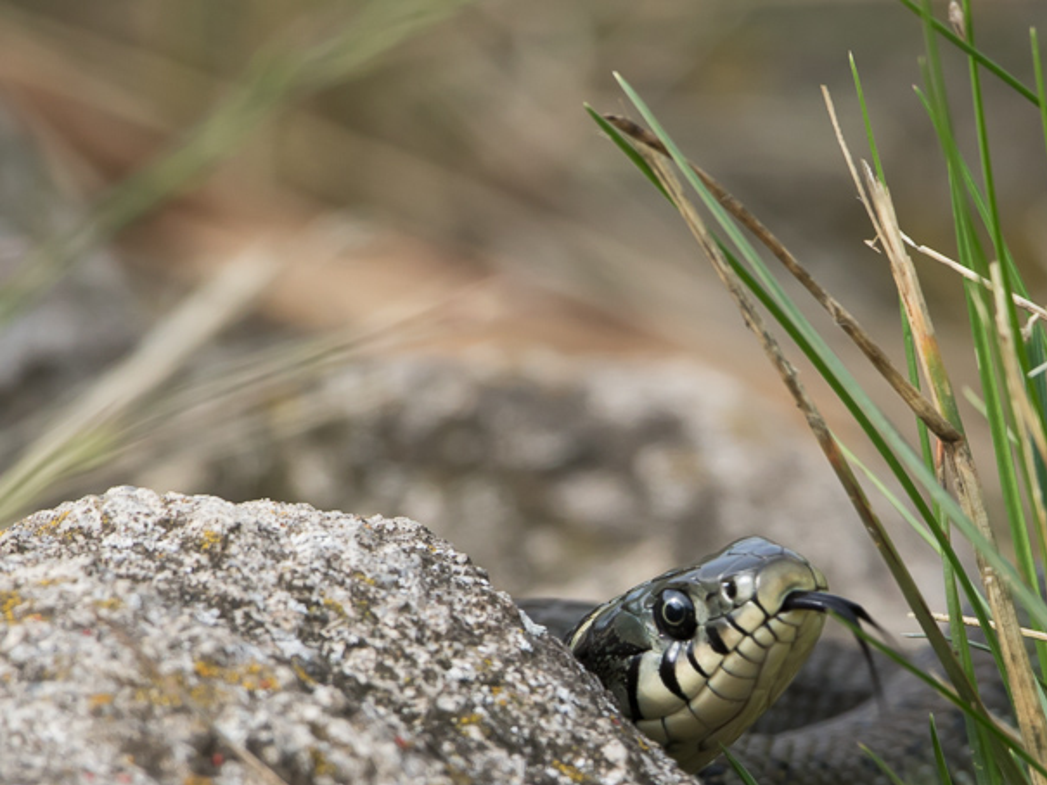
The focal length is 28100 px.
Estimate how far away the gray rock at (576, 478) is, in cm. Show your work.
Edges: (143, 482), (877, 559)
True size ≈ 9.1 cm
Size in pixels = √((877 − 143)² + (559 − 482)²) = 738 px
Depth = focal length × true size ÷ size in pixels = 28100 × 9.1 ÷ 738 = 346.5 cm
